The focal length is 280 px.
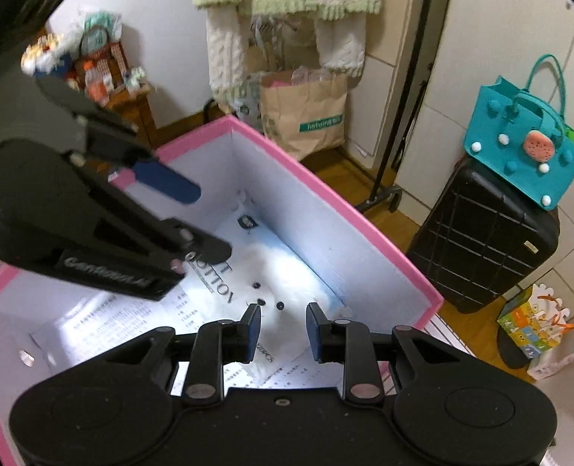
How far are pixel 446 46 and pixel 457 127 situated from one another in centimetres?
26.2

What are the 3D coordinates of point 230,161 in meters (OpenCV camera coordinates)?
(-0.051, -0.066, 0.247)

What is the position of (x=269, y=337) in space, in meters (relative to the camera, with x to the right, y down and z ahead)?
(-0.013, 0.081, 0.205)

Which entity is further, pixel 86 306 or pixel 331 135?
pixel 331 135

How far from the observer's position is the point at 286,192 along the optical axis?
20.9 centimetres

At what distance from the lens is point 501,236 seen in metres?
0.570

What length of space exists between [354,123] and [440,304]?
1.196 meters

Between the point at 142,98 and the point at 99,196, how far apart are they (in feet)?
3.194

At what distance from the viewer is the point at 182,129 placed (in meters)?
1.385

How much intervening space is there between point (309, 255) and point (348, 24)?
3.112ft

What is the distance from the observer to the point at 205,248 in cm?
14.8

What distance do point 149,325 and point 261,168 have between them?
171 mm

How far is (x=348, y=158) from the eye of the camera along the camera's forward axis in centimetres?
127.3

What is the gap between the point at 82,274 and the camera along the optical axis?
0.072m

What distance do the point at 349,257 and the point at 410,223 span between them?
1049mm

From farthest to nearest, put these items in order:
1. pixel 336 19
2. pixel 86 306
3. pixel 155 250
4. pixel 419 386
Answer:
pixel 336 19 > pixel 86 306 > pixel 155 250 > pixel 419 386

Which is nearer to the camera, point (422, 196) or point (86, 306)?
point (86, 306)

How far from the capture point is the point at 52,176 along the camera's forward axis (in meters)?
0.069

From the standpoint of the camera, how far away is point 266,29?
1.070 meters

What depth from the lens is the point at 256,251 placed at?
0.241m

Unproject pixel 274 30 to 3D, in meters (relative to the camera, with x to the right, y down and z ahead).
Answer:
(-0.052, -0.963, 1.064)

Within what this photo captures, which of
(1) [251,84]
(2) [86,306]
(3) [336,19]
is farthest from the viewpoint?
(1) [251,84]

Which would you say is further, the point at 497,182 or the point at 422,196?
the point at 422,196
